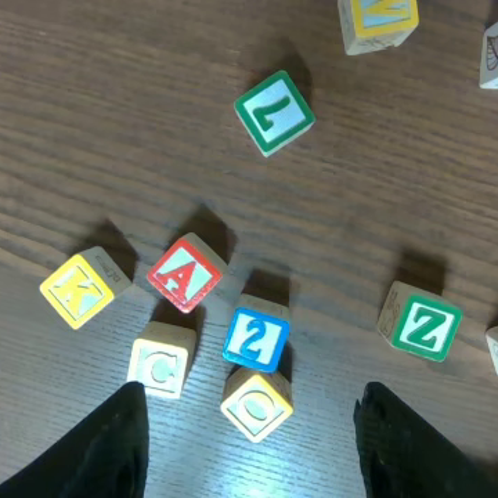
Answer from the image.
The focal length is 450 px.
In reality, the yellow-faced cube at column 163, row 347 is 3.1 cm wide.
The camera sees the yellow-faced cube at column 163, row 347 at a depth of 23.6 cm.
